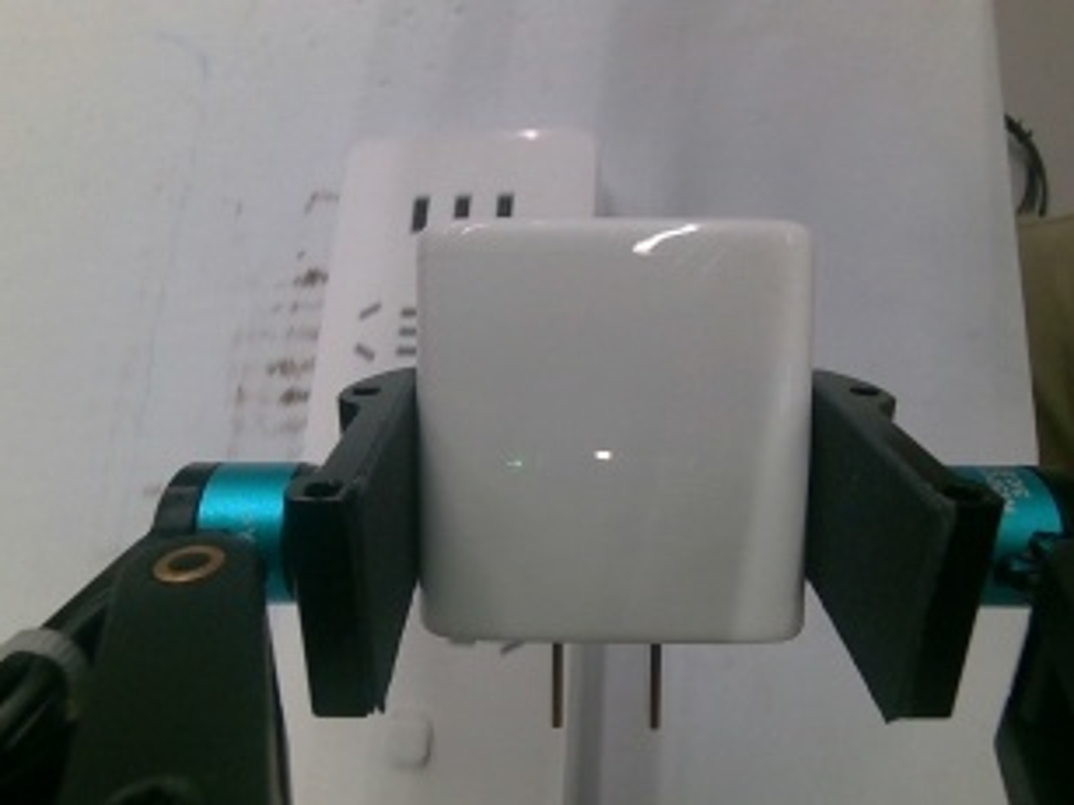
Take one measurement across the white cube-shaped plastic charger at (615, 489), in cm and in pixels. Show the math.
Actual size ≈ 5.0 cm
Opposite edges: (615, 222), (615, 638)
Size in the image = 638 - 222 = 416 px
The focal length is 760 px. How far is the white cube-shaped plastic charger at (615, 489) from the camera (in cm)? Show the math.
Depth = focal length * actual size / size in the image = 760 * 5.0 / 416 = 9.1 cm
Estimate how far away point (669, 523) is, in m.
0.089
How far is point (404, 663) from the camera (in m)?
0.209
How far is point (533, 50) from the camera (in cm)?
29.0
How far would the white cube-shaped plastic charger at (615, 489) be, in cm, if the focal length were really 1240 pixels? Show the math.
Depth = focal length * actual size / size in the image = 1240 * 5.0 / 416 = 14.9 cm
